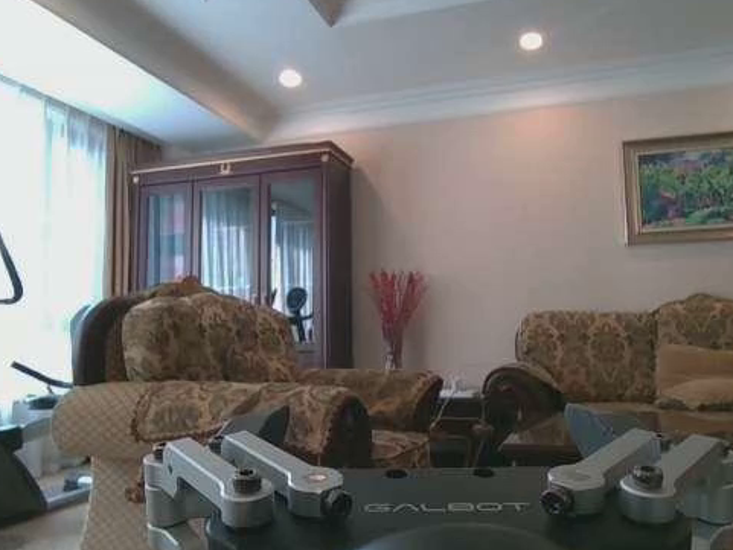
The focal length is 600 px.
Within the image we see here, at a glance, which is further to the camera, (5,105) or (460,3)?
(5,105)

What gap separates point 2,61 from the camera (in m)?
3.161

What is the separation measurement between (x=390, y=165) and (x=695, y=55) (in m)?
1.903

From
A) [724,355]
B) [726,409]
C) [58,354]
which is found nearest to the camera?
[726,409]

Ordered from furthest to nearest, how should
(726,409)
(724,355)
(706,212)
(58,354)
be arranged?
(58,354) > (706,212) > (724,355) > (726,409)

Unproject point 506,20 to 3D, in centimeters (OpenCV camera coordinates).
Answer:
(72.4, -131.2, 305.4)

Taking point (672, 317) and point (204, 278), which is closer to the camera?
point (672, 317)

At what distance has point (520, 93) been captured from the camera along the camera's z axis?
3676 mm

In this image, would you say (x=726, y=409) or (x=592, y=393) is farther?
(x=592, y=393)

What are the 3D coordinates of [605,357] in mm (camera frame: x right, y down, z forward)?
(1259, 433, 3085)

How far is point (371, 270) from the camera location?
387.7cm

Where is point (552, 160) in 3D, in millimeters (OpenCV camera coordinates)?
(1127, -692, 3578)

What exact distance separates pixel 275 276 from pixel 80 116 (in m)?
1.658

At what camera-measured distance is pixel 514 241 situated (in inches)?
141.80

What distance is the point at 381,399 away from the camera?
2.295 meters

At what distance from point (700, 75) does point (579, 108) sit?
2.233ft

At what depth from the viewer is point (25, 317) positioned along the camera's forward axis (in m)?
3.511

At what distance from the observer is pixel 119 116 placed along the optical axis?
3.866m

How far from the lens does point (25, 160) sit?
3560mm

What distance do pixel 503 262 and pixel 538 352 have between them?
0.649m

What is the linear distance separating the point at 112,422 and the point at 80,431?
0.118 metres

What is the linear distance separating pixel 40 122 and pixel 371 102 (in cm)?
201.7

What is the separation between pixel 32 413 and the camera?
2.802 meters
